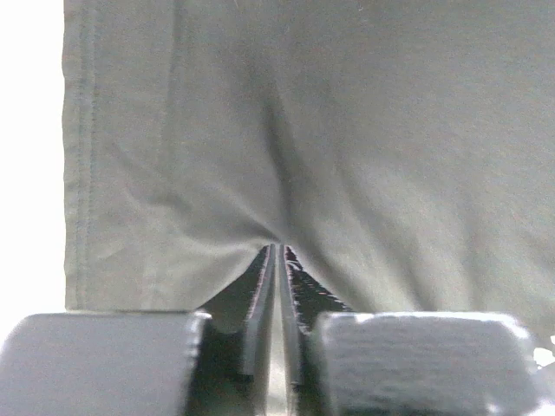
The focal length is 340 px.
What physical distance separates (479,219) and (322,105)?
3.38 inches

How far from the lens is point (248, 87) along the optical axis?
14.1 centimetres

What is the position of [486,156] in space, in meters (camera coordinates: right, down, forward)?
(0.088, -0.025, 0.135)

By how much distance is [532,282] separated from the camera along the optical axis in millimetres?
152

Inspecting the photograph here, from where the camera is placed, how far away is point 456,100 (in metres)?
0.126

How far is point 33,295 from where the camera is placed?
0.832 feet

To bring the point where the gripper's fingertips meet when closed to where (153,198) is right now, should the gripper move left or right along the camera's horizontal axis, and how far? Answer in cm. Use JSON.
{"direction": "left", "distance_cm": 5.7}

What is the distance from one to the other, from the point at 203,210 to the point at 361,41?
101mm

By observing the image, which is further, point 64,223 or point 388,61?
point 64,223

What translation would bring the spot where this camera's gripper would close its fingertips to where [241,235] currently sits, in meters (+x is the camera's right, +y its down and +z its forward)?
(-0.013, -0.008, 0.022)

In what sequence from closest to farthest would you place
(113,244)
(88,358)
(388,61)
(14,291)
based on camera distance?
(88,358), (388,61), (113,244), (14,291)

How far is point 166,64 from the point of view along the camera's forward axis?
14.1 centimetres

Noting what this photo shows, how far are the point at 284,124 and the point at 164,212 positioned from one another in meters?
0.076

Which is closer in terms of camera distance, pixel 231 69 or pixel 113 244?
pixel 231 69

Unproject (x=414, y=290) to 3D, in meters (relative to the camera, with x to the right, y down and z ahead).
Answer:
(0.072, 0.037, 0.170)

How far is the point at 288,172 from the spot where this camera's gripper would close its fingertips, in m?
0.039

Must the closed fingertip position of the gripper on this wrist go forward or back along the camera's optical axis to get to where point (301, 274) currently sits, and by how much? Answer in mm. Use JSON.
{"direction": "back", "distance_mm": 44}

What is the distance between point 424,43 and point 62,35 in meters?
0.150

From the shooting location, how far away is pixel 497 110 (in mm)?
126

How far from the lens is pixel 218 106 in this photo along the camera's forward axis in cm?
14.6

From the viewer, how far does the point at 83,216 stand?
184mm

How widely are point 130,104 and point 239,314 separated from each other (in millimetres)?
119

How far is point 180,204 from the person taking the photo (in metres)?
0.169

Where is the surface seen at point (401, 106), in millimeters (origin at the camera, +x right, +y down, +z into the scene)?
(51, -44, 132)

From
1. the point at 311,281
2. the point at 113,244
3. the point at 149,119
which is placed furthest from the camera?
the point at 113,244

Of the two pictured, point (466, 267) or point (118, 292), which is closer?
point (466, 267)

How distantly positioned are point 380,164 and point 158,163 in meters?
0.102
